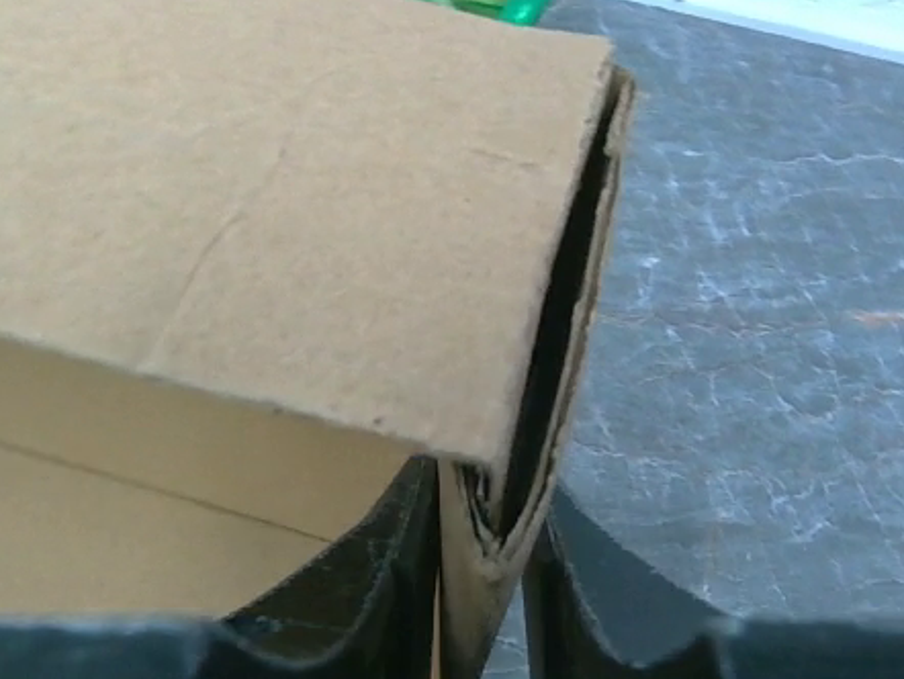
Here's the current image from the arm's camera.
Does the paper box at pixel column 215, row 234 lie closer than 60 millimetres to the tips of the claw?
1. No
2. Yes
1
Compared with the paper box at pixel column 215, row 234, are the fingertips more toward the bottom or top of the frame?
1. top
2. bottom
2
